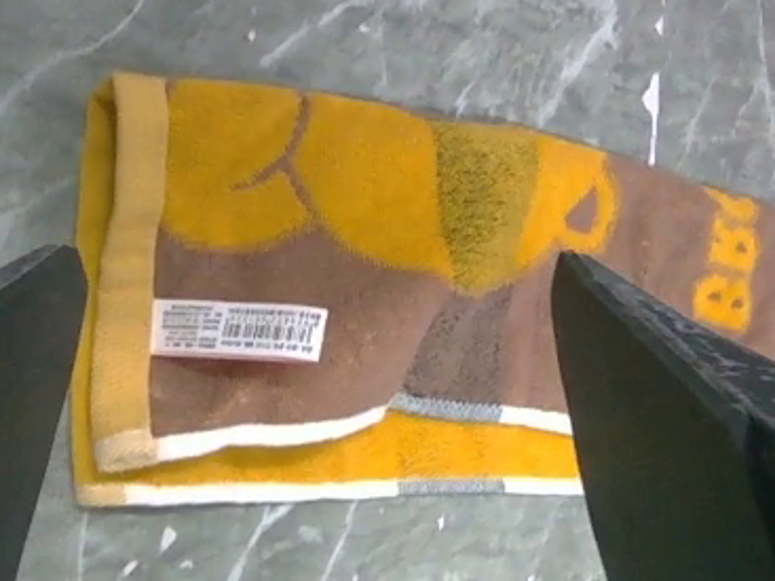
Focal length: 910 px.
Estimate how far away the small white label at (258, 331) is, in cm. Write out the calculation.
Real span ≈ 5.0 cm
Opposite edges: (152, 327), (321, 334)
Apparent span = √((321 − 152)² + (334 − 327)²) = 169 px
Depth = focal length × real span ÷ apparent span = 910 × 5.0 ÷ 169 = 26.9 cm
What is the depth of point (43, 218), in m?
0.267
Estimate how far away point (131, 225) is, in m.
0.266
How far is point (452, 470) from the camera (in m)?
0.320
